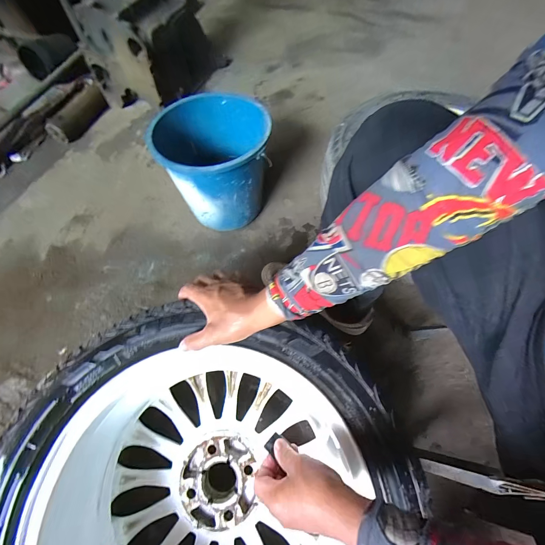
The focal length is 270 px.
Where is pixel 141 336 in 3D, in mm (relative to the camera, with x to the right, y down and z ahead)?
(-186, 90, 385)

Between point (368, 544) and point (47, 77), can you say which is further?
point (47, 77)

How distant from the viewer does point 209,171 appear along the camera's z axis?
0.601m

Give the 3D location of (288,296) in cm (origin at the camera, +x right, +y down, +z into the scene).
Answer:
(1.8, 2.7, 30.2)

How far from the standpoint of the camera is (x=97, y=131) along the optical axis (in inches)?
45.44

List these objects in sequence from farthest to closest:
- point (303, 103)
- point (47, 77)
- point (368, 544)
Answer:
point (47, 77) > point (303, 103) > point (368, 544)

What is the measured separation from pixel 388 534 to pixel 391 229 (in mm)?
262

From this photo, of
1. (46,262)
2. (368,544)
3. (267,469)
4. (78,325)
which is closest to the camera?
(368,544)

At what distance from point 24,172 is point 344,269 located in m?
1.339

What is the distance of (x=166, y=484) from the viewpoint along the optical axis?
18.78 inches

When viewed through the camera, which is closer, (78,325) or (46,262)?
(78,325)

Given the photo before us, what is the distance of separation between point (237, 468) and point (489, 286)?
475mm

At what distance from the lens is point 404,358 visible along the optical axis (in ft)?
2.121

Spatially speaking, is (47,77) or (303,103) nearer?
(303,103)

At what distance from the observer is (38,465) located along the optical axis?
13.97 inches

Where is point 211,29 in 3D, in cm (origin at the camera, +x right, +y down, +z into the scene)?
(-28.3, -112.7, 126.1)

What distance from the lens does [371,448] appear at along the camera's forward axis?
35.3 cm

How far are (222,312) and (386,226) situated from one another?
22.5 centimetres

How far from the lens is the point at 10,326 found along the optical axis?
0.695 m

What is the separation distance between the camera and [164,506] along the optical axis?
1.545ft

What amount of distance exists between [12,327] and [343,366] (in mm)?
827

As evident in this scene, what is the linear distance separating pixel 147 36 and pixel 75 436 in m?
1.267

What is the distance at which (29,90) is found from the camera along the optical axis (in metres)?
1.264
